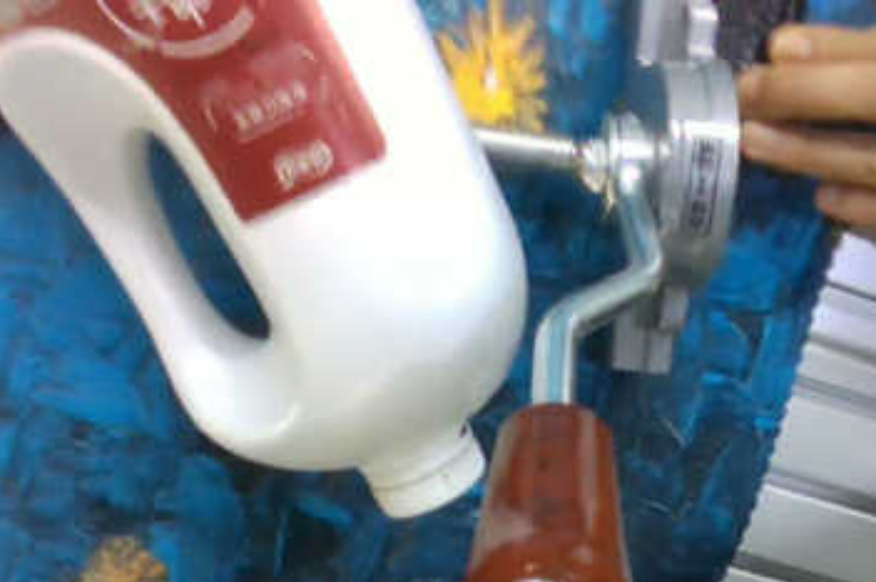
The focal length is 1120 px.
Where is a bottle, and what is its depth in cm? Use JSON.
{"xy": [289, 90], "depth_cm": 30.0}
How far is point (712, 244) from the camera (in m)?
0.360
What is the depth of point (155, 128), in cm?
31.3
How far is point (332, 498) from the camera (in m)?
0.452
